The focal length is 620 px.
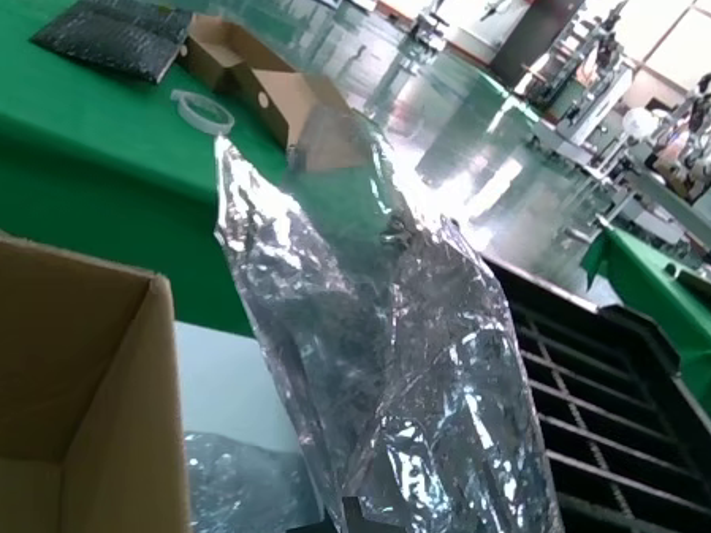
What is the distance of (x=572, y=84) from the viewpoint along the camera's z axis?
7868mm

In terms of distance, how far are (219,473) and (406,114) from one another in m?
5.04

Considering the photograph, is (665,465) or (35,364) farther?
(665,465)

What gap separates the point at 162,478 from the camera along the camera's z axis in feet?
0.74

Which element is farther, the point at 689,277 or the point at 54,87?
the point at 689,277

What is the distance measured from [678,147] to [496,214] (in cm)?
233.3

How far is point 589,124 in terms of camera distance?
699.6cm

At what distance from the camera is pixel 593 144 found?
7.45 m

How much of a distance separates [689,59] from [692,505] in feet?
30.62

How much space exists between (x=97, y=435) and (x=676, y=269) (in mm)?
1984

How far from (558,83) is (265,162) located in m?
7.76

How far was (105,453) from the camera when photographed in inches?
11.52

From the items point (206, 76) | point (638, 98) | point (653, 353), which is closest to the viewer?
point (653, 353)

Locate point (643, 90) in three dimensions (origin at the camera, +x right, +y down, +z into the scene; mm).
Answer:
(3934, -2401, 8797)

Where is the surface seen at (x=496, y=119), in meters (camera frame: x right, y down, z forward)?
(1.567, -1.643, 7.118)

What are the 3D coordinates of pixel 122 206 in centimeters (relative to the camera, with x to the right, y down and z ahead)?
(-28.6, -7.4, 75.0)

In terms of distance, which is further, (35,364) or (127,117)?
(127,117)

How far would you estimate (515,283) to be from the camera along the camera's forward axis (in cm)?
61.5

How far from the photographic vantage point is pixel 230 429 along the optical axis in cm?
47.2

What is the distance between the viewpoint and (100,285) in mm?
287

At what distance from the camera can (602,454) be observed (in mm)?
500

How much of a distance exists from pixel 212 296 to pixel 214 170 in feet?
0.58

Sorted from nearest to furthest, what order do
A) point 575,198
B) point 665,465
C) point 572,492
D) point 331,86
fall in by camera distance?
point 572,492
point 665,465
point 331,86
point 575,198
